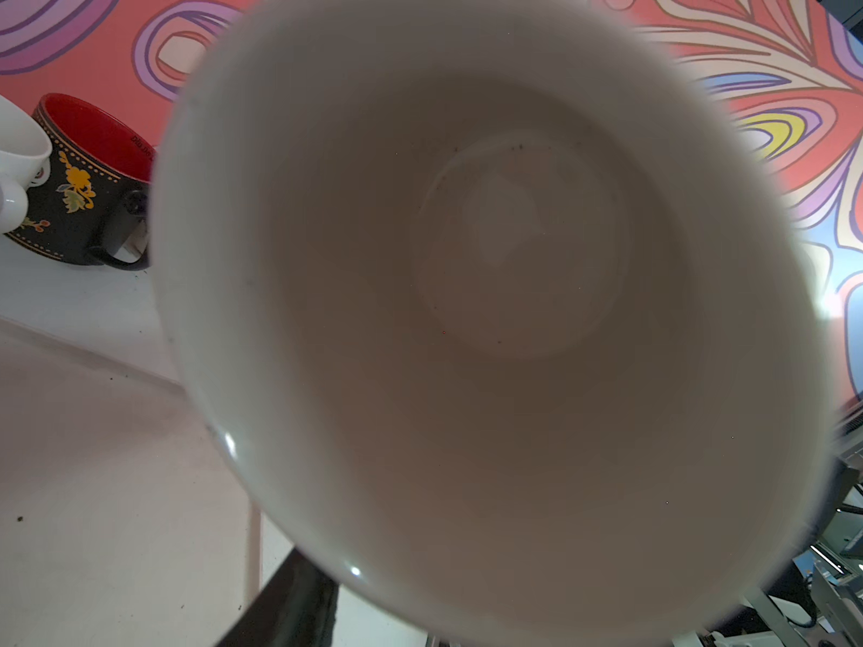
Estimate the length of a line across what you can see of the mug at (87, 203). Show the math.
True size: about 14.8 cm
Edges: (75, 264), (106, 113)
Size in the image = sqrt((106 - 75)^2 + (264 - 113)^2) = 154 px
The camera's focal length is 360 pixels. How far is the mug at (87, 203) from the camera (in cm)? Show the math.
Depth = focal length * true size / size in the image = 360 * 14.8 / 154 = 34.6 cm
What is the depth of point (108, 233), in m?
0.363
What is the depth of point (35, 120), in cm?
30.7
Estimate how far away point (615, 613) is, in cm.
5.8
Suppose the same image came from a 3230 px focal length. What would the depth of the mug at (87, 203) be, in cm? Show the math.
Depth = focal length * true size / size in the image = 3230 * 14.8 / 154 = 310.4 cm
